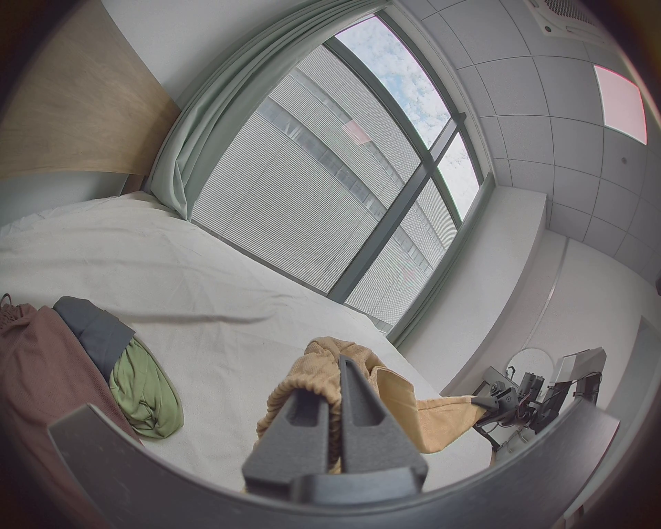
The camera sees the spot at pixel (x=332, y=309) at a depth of 1229 millimetres.
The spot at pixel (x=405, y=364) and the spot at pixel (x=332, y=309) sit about 638 millimetres from each other.
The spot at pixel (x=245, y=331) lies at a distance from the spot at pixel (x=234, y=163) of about 963 millimetres.
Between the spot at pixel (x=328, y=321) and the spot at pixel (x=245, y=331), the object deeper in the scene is the spot at pixel (x=328, y=321).
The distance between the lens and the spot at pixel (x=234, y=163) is 899 millimetres.
